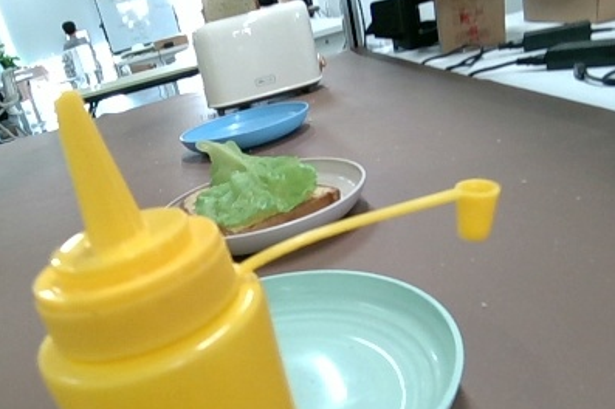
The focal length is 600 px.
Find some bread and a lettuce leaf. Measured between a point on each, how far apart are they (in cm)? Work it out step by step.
Bread: pixel (326, 194), depth ~ 52.7 cm
Lettuce leaf: pixel (254, 188), depth ~ 52.2 cm
Gap across the image ~ 6.2 cm
Depth gap = 52.7 - 52.2 = 0.5 cm
Total distance = sqrt(gap across the image**2 + depth gap**2) = sqrt(6.2**2 + 0.5**2) = 6.2 cm
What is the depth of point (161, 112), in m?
1.385
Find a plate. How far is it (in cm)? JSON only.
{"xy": [371, 349], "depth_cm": 31.8}
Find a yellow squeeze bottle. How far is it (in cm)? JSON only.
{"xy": [161, 364], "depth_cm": 10.1}
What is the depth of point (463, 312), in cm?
34.5
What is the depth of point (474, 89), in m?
0.851
